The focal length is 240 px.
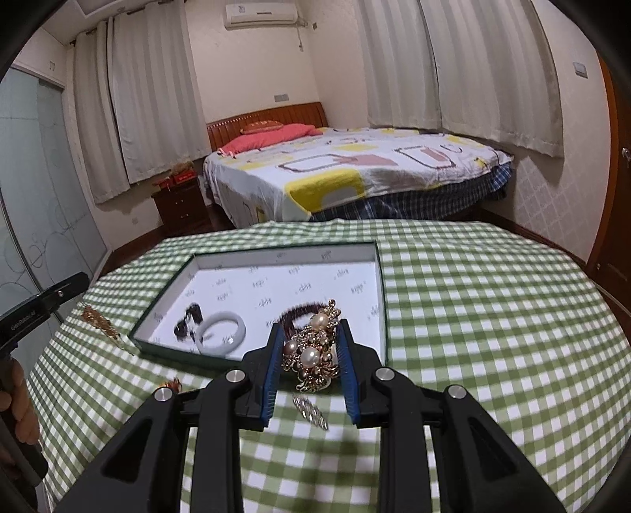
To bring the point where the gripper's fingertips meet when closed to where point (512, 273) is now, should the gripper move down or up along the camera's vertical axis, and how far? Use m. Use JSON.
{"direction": "up", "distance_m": 0.031}

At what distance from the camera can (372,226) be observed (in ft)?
1.676

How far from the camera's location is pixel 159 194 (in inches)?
70.86

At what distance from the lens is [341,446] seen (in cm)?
16.1

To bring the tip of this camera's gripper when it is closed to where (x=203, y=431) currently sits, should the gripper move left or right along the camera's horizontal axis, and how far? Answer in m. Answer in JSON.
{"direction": "left", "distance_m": 0.029}

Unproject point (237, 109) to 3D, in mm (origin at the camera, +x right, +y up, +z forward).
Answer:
(-766, 1732, 2100)

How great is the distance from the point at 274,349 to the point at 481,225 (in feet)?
1.808

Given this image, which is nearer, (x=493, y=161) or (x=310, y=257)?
(x=310, y=257)

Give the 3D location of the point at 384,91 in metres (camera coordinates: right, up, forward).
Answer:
(0.637, 1.492, 1.537)

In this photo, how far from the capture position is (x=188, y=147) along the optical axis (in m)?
1.972

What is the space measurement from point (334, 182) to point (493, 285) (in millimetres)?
449

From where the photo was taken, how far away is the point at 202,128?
6.305 ft

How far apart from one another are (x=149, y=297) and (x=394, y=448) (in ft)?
1.576

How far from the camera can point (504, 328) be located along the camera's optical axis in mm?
211

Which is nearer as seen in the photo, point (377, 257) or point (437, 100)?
point (377, 257)

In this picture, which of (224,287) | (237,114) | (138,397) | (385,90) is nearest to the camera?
(138,397)

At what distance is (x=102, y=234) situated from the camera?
189.4cm

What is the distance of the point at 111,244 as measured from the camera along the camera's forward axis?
2.013 metres

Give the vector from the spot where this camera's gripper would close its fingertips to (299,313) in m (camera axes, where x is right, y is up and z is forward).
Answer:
(-0.012, -0.015, 0.157)

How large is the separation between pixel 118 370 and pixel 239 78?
9.256ft

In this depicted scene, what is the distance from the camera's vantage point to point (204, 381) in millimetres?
233

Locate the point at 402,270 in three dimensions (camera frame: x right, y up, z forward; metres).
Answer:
(0.137, 0.000, 0.336)

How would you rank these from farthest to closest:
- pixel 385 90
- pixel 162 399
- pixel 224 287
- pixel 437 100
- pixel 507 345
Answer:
1. pixel 385 90
2. pixel 437 100
3. pixel 224 287
4. pixel 507 345
5. pixel 162 399

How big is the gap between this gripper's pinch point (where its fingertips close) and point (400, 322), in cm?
17.1

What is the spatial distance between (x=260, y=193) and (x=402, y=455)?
2.445 feet

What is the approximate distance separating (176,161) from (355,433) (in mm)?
2583

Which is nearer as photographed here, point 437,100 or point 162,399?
point 162,399
